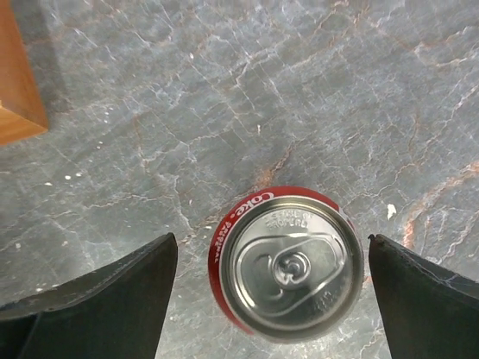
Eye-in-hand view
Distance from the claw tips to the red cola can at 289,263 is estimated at 2.7 cm.
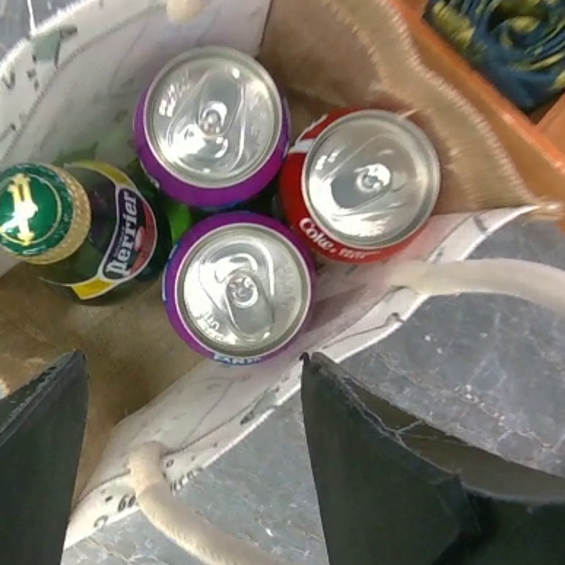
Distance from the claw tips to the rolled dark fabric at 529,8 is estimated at 28.9 cm.
